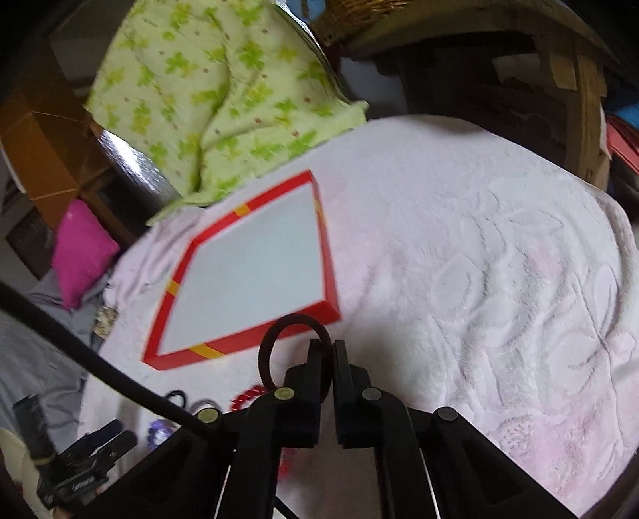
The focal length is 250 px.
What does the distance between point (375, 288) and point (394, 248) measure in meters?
0.048

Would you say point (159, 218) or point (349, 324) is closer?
point (349, 324)

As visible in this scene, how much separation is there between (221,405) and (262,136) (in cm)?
74.4

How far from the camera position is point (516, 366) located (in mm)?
112

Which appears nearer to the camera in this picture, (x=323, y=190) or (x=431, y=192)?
(x=431, y=192)

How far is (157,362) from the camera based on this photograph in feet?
0.793

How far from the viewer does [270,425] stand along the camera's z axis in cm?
6.2

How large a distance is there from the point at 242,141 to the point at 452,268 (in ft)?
2.499

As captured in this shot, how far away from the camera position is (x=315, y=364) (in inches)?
3.98

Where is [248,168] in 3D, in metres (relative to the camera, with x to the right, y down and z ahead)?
(-0.221, -0.329, 0.639)

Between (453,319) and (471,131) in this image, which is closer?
(453,319)

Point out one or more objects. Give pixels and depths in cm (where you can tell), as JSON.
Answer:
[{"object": "dark hair band", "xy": [266, 347]}, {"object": "red tray", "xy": [240, 343], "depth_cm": 20.9}]

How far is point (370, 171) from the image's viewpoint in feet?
1.096

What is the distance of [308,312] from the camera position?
193mm

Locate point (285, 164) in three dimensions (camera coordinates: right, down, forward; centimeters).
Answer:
(-9.6, -29.2, 55.8)

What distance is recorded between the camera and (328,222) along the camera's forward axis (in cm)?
29.4

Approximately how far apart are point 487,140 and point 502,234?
22.8 cm

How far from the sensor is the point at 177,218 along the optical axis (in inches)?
23.34
